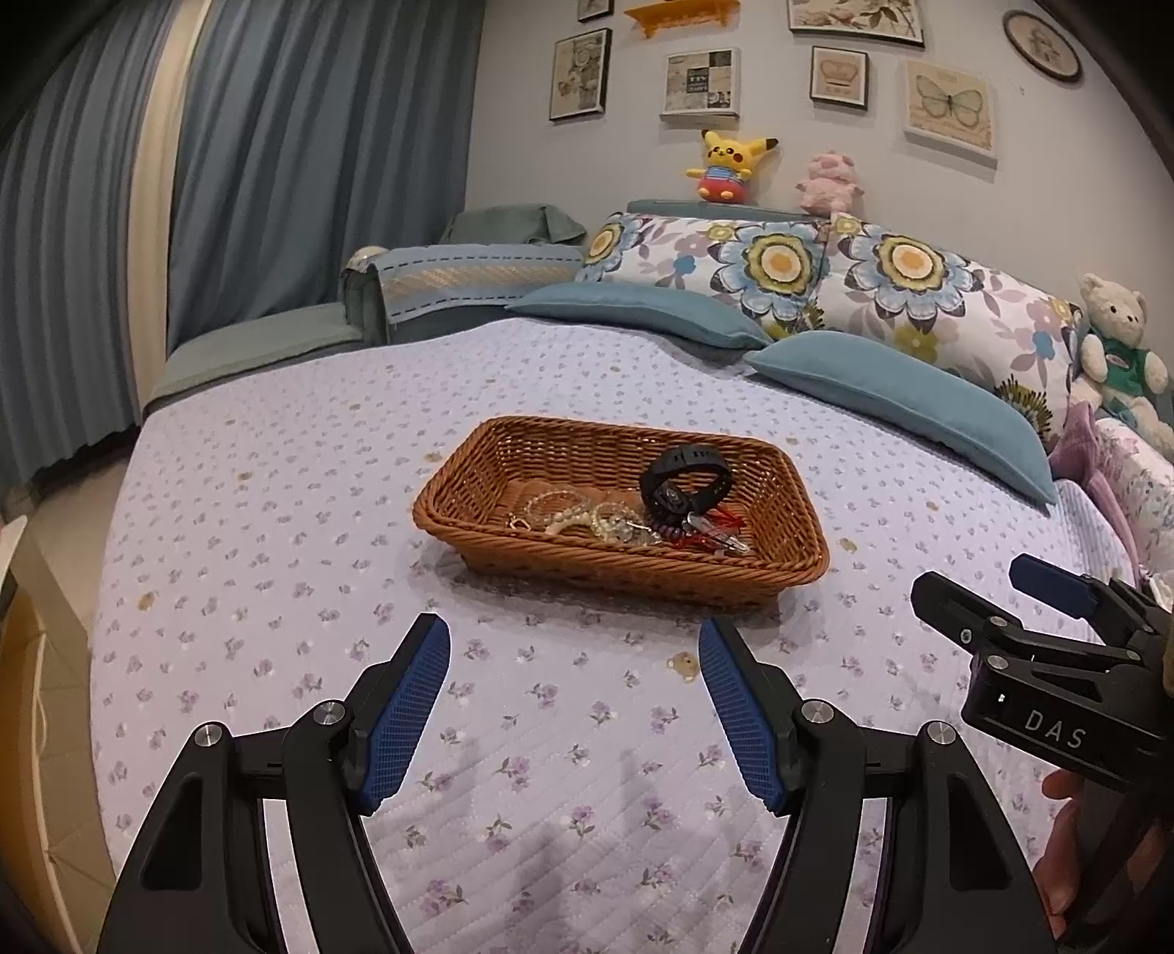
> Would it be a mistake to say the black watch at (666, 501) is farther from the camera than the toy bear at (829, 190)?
yes
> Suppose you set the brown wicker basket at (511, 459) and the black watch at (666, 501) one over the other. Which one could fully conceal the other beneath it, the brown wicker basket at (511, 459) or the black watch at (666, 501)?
the brown wicker basket
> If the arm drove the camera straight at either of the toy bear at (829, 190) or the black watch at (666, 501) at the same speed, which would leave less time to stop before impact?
the black watch
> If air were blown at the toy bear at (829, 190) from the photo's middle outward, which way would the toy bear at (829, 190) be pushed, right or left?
right
